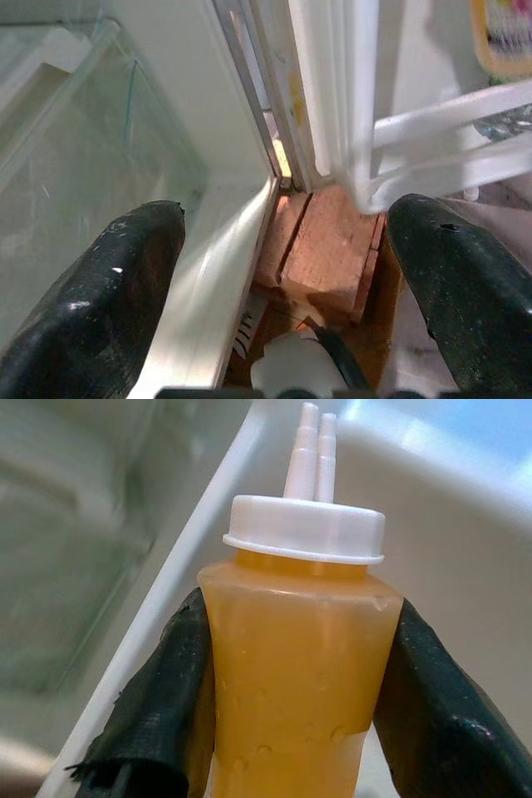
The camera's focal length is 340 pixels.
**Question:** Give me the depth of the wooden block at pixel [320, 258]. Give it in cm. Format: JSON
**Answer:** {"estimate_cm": 42.3}

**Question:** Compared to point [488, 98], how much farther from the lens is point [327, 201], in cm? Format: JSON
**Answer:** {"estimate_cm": 23.5}

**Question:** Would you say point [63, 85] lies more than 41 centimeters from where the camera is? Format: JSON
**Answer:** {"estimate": false}

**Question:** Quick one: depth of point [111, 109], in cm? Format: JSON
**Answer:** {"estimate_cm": 27.2}

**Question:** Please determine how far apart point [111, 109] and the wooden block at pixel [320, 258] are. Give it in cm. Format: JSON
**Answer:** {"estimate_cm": 28.6}

